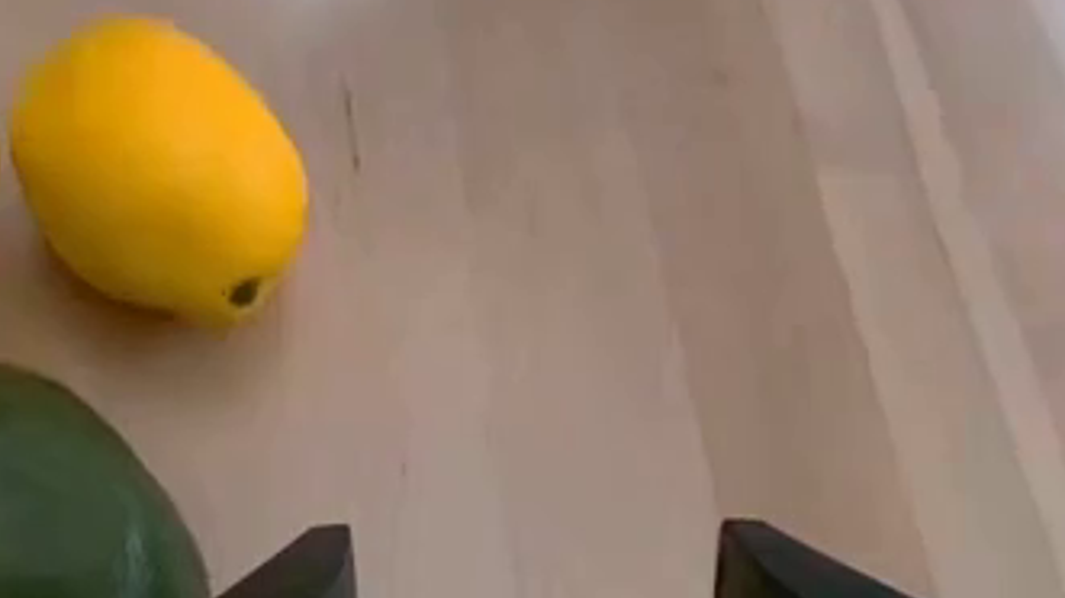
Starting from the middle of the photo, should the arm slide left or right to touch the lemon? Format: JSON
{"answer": "left"}
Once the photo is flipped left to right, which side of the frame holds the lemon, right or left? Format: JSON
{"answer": "right"}
